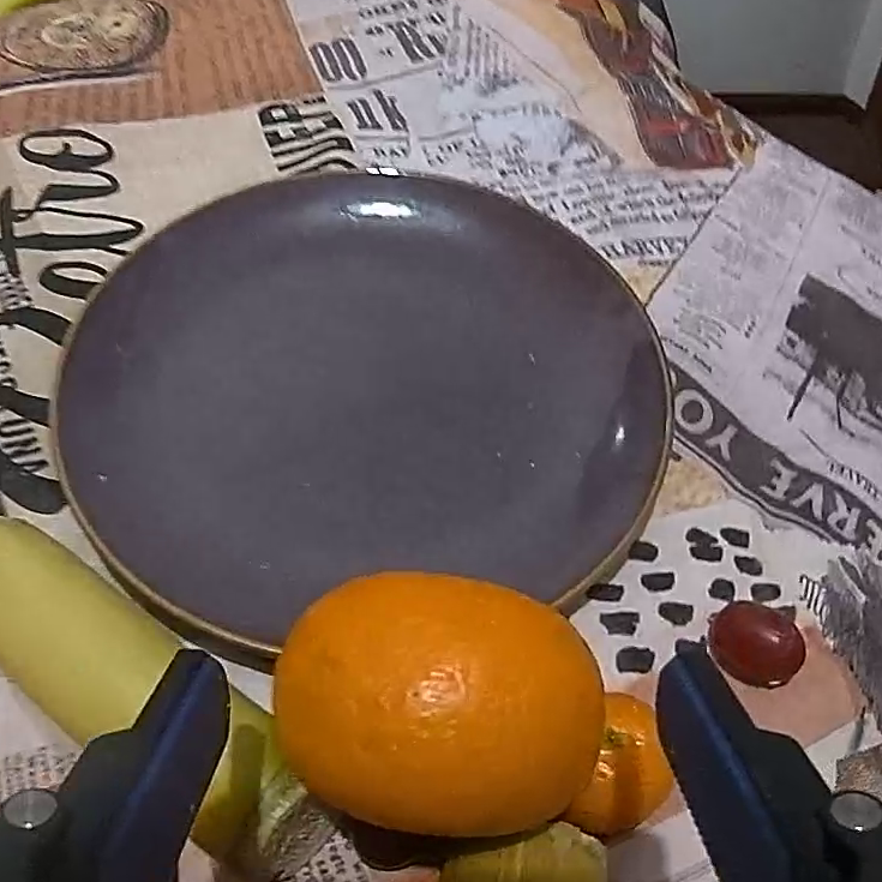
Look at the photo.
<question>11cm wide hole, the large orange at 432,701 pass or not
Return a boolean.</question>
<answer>true</answer>
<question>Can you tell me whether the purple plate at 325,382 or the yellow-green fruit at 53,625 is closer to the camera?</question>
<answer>the yellow-green fruit</answer>
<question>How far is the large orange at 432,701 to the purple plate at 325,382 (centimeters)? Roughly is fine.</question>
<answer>14cm</answer>
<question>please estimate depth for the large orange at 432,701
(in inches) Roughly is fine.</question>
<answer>4in</answer>
